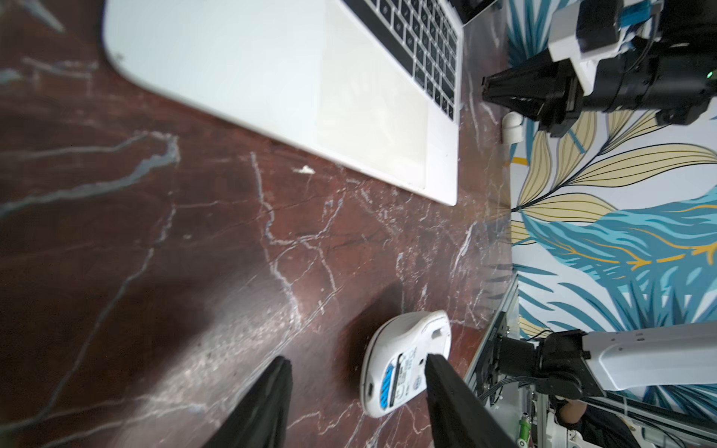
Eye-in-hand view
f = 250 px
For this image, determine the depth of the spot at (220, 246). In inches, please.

4.4 in

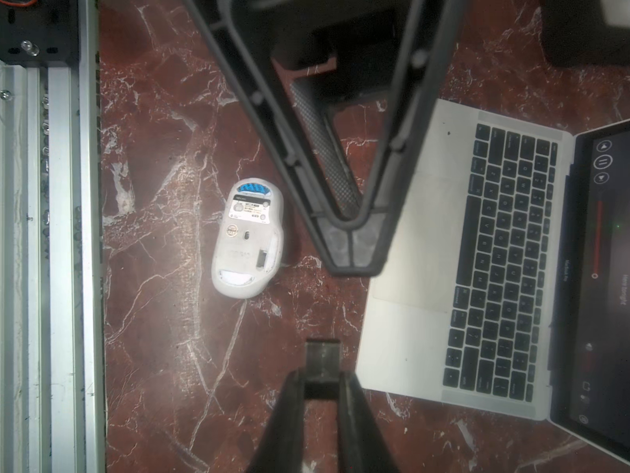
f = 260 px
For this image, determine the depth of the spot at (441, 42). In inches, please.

2.0 in

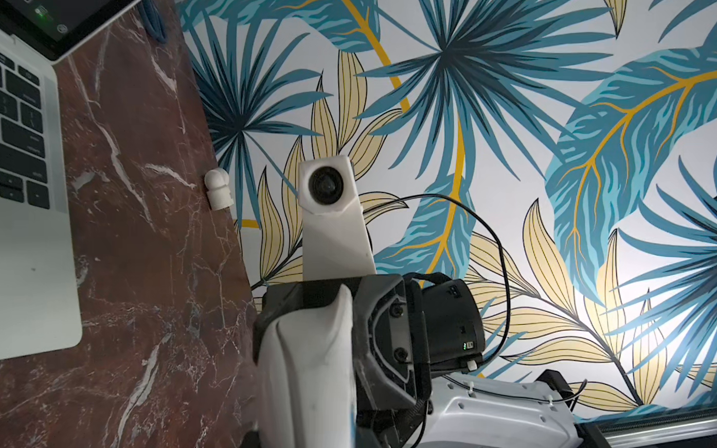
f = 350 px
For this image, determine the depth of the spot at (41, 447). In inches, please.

7.2 in

